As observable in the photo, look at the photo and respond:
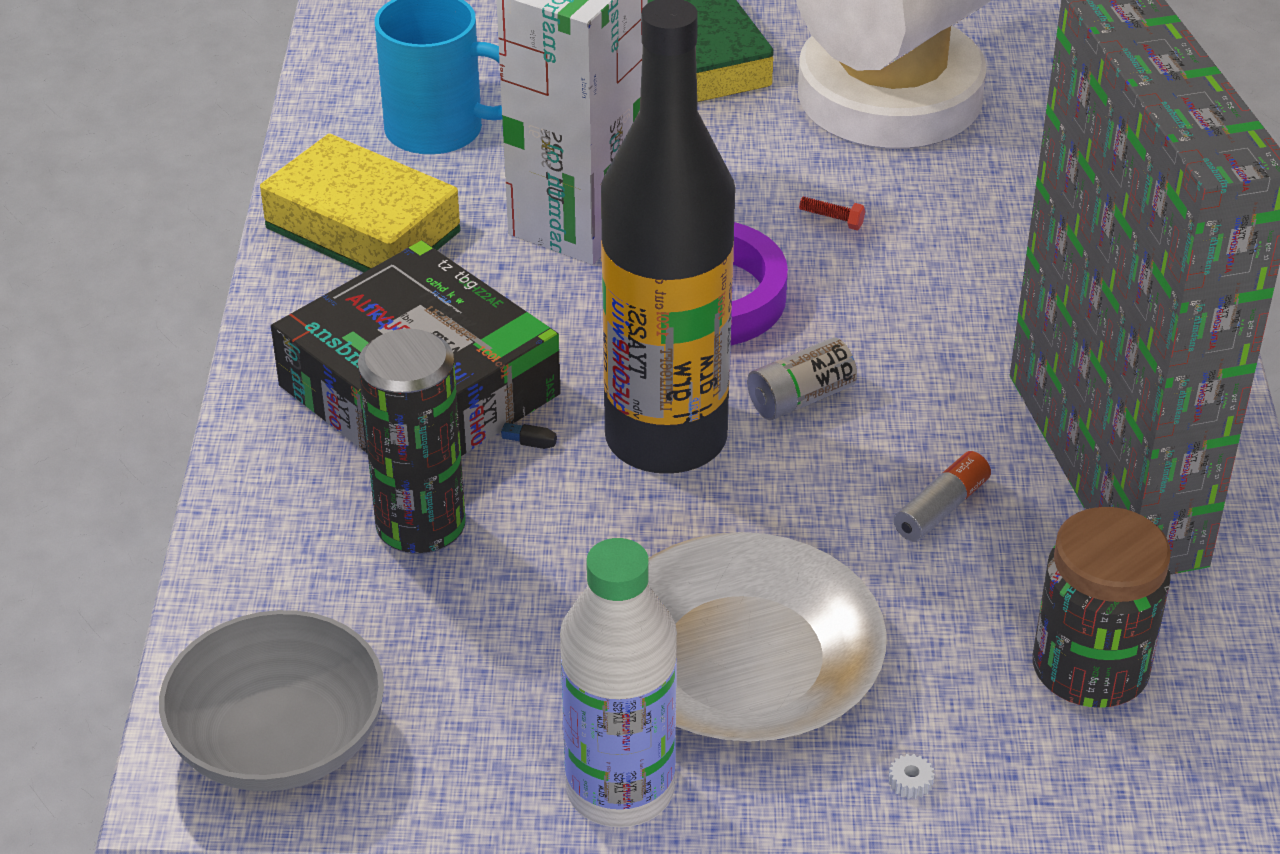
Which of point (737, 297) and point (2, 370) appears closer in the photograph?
point (737, 297)

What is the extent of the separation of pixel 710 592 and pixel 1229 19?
1865 millimetres

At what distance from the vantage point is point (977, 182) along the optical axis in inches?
64.67

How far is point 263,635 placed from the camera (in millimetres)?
1294

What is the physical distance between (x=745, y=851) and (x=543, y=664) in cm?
16.9

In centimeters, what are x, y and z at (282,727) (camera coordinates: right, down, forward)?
(-19.3, 16.2, 127.1)

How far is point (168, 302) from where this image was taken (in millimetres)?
2548

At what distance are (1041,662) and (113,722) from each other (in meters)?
1.08

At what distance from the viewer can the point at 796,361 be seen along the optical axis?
145.0 centimetres

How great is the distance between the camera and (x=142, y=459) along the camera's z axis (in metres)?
2.36

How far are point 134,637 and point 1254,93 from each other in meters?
1.50

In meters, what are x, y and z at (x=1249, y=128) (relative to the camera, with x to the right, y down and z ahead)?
(0.312, -0.153, 1.203)

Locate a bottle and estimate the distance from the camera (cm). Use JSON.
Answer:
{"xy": [667, 264], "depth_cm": 131.6}

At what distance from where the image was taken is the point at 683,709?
1.27 m

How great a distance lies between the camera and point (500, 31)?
1489mm

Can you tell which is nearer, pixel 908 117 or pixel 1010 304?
pixel 1010 304

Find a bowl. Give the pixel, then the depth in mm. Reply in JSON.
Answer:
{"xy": [272, 699], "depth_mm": 1286}

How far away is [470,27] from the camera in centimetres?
162.5

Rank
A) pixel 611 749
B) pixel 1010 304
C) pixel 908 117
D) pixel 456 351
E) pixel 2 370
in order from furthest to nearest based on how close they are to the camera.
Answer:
pixel 2 370 > pixel 908 117 > pixel 1010 304 > pixel 456 351 > pixel 611 749
